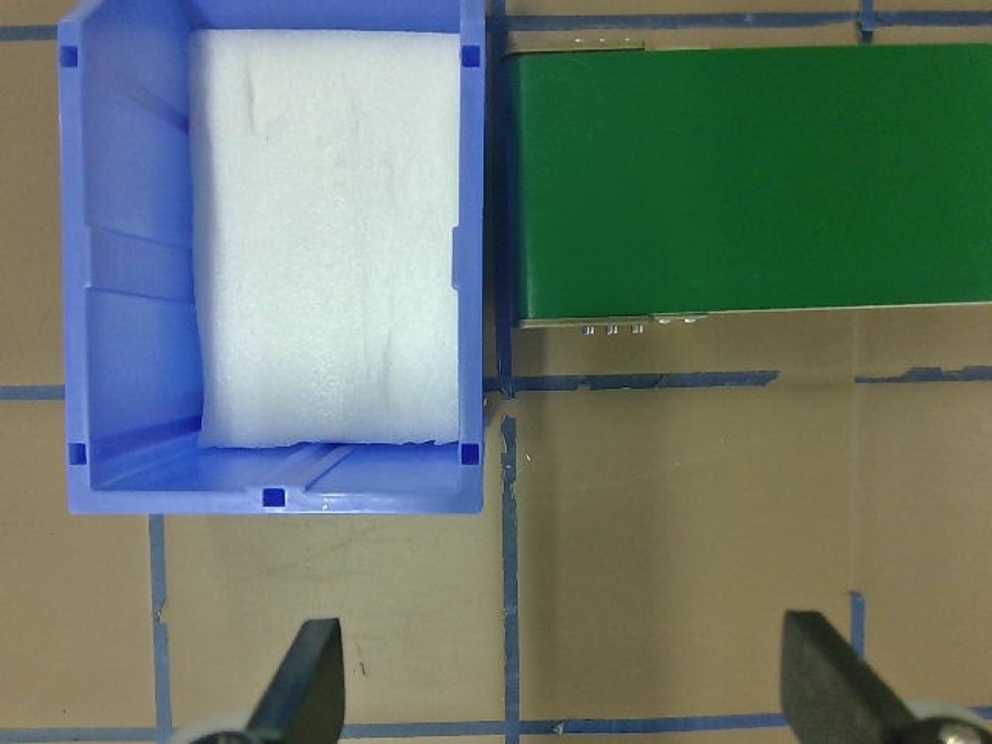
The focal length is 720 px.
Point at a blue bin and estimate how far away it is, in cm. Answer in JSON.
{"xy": [132, 341], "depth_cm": 38.7}
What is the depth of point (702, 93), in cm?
40.7
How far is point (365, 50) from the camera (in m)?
0.443
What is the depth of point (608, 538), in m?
0.492
